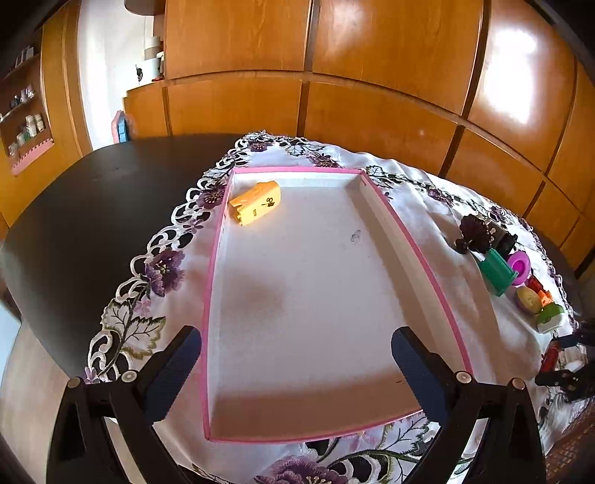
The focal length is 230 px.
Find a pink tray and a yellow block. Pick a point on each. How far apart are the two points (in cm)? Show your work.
Pink tray: at (396, 264), depth ~ 21.9 cm
Yellow block: at (256, 203), depth ~ 23.5 cm
Difference in the image plane ~ 16.0 cm
Depth difference = 23.5 - 21.9 = 1.6 cm
Distance = sqrt(difference in the image plane**2 + depth difference**2) = sqrt(16.0**2 + 1.6**2) = 16.1 cm
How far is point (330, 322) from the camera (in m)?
0.174
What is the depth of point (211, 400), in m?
0.116
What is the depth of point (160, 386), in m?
0.063
